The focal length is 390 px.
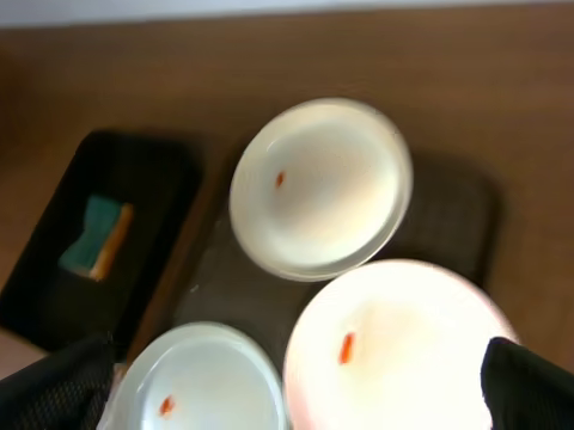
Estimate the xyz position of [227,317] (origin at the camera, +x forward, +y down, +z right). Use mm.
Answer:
(403, 106, -61)

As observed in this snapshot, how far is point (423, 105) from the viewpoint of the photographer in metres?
0.423

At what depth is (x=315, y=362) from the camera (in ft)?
1.134

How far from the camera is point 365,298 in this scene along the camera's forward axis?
1.145ft

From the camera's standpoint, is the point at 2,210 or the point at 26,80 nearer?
the point at 2,210

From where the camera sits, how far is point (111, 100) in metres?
0.612

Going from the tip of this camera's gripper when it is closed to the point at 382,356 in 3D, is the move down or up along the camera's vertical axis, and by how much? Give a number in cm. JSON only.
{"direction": "down", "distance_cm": 8.8}

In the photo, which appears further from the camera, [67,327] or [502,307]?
[67,327]

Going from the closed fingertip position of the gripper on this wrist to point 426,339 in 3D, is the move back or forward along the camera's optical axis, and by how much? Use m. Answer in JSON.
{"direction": "forward", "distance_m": 0.229}

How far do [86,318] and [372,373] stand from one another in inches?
13.22

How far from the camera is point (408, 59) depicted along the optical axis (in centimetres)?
45.3

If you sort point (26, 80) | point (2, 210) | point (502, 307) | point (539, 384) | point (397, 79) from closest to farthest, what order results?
point (539, 384), point (502, 307), point (397, 79), point (2, 210), point (26, 80)

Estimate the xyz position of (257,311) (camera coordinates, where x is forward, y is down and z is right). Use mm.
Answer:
(394, 97, -29)

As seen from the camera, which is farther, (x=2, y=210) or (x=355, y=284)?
(x=2, y=210)

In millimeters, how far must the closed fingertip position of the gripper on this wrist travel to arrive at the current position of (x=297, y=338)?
264

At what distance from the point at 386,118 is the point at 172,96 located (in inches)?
12.44

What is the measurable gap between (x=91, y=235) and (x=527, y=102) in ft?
1.674

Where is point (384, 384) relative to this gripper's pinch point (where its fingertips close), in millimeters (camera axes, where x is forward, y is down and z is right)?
(229, 108, 80)

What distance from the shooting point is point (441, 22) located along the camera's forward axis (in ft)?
1.502

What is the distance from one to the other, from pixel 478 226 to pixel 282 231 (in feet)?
0.624

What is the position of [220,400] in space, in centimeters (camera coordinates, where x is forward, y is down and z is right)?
(36.9, 17.7, -6.3)

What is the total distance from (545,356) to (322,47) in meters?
0.422

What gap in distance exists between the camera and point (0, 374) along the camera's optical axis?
47.6 cm

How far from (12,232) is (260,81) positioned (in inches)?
16.52

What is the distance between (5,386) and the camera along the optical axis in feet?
0.221

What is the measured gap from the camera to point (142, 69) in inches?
24.29

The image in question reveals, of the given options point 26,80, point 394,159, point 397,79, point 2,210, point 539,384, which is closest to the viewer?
point 539,384
